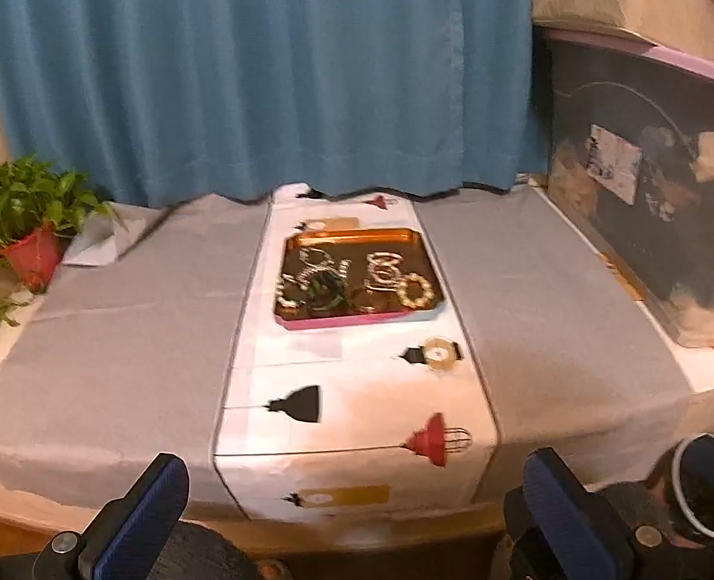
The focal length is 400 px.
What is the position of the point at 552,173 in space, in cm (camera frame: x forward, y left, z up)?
(88.4, -48.6, 30.3)

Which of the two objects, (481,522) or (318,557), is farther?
(318,557)

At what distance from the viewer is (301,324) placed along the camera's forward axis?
0.558 m

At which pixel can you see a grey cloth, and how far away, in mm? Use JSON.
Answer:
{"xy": [118, 366], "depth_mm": 514}

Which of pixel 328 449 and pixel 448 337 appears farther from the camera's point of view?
pixel 448 337

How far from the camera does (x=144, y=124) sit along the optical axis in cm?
74.0

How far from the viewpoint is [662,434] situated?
0.447 meters

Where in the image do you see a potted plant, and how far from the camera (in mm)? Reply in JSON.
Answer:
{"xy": [23, 224], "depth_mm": 616}

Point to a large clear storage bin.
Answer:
[698, 211]

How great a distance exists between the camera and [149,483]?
0.295 ft

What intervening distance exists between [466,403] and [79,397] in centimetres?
54.1

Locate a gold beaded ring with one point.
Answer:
(415,291)

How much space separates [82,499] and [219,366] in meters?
0.312

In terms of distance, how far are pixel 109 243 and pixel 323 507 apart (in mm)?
720

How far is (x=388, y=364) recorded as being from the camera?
0.504m

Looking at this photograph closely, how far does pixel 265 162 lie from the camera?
87.5cm

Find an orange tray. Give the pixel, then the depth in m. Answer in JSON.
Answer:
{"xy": [357, 239], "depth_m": 0.758}

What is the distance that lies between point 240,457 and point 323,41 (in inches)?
28.80

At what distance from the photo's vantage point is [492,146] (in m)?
0.845

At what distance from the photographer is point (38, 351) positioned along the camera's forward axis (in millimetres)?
547

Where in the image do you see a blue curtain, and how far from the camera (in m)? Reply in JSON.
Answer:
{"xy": [254, 44], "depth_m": 0.707}

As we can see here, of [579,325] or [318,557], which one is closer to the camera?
[579,325]

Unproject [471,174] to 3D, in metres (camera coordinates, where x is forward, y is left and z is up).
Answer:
(0.894, -0.270, 0.279)
